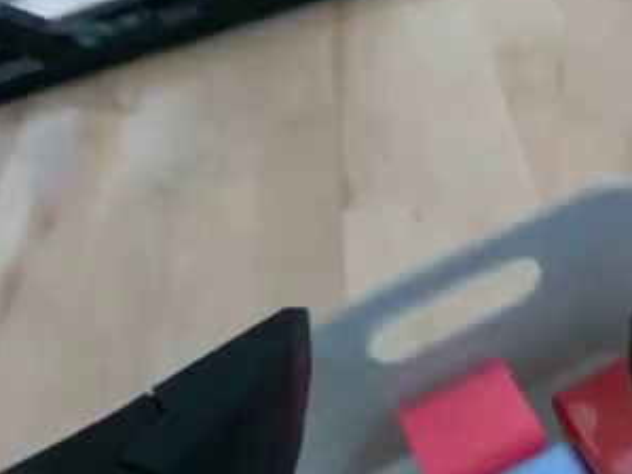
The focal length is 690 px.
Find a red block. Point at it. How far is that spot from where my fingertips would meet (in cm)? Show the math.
Where the fingertips would meet: at (469, 336), depth ≈ 10.9 cm
Red block: at (472, 426), depth ≈ 20.9 cm
Forward = object depth - fingertip depth = 20.9 - 10.9 = 10.0 cm
Right of the fingertips ≈ 1.1 cm
Down from the fingertips ≈ 4.5 cm
Total distance = sqrt(forward^2 + right^2 + down^2) = sqrt(10.0^2 + 1.1^2 + 4.5^2) = 11.0 cm
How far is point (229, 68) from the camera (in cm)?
46.7
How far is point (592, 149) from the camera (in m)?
0.318
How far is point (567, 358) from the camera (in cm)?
23.3
